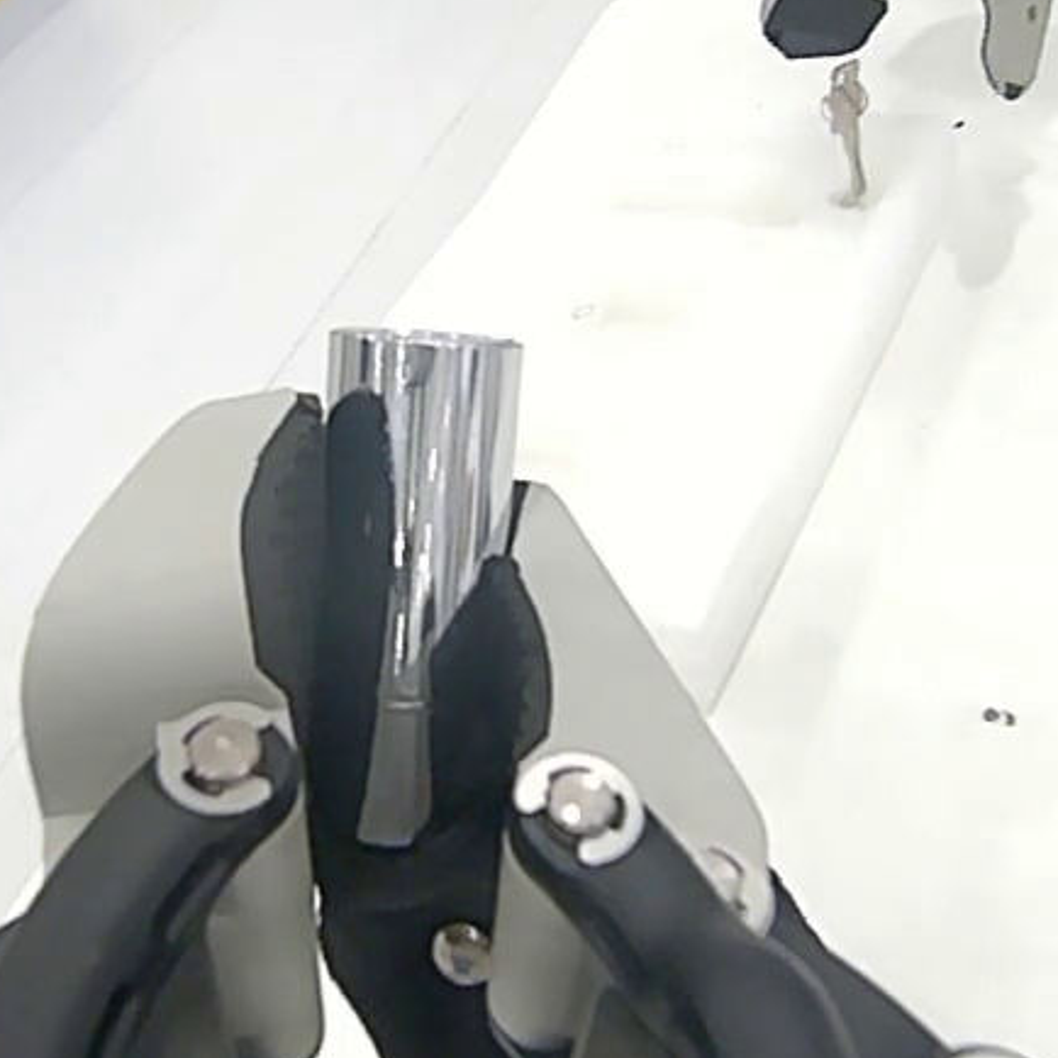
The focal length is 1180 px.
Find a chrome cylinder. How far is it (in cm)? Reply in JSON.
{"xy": [444, 393], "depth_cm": 11.7}
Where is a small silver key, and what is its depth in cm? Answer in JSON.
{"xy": [847, 98], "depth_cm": 51.0}
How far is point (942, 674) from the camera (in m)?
0.383
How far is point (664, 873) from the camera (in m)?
0.084
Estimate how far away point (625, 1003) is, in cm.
8.0
